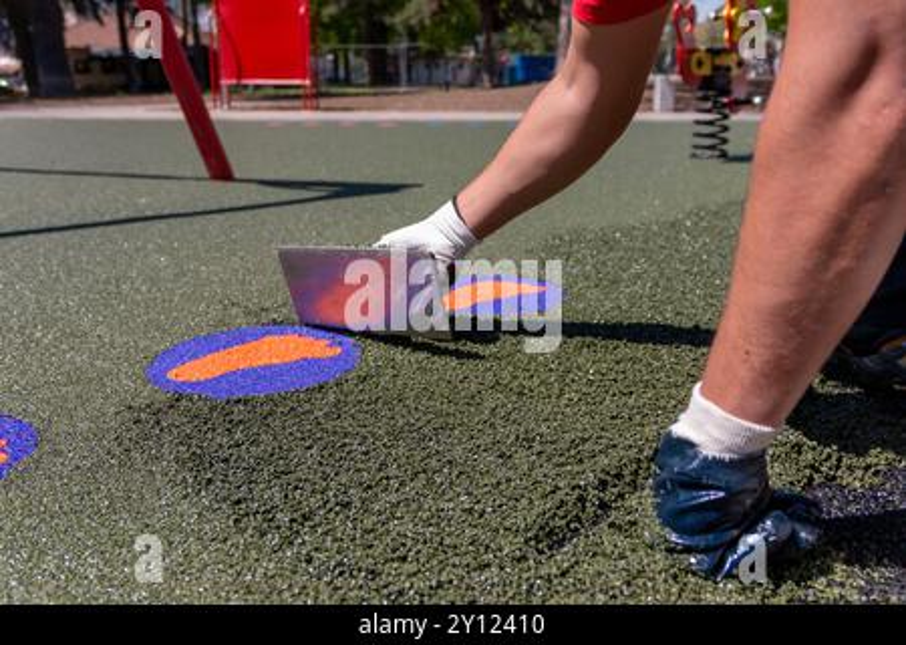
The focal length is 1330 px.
**Given the white glove cuff seen at 721,430 and the metal trowel, return the one farther from the camera.**
The metal trowel.

**Point 341,313 — depth?**
Around 2.01 m.

**Looking at this photo, what's the depth of point 705,539?**
Around 1.39 m.

**is the white work glove seen at 435,236 further away than 0.77 m from cam
(Y/N)**
Y.

**Point 669,504 — depth?**
Around 1.41 m.

**I want to know how far point 335,446 is from the camera.**
Around 1.60 m.

